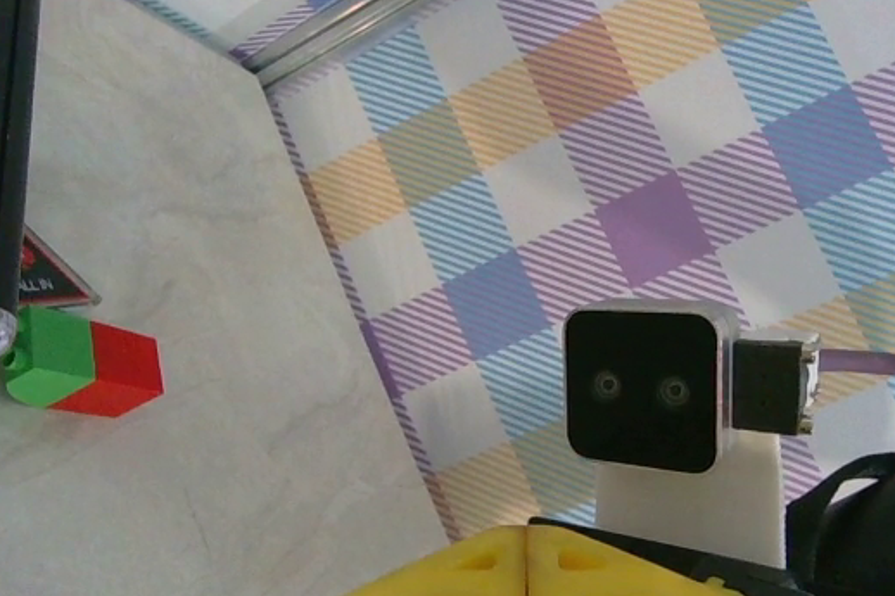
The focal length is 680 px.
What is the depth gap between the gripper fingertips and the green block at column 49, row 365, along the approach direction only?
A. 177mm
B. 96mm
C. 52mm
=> A
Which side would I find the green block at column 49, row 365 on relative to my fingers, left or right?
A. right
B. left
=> B
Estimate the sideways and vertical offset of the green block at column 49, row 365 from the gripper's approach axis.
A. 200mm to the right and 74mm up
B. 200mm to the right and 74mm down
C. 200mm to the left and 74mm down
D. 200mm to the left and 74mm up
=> C
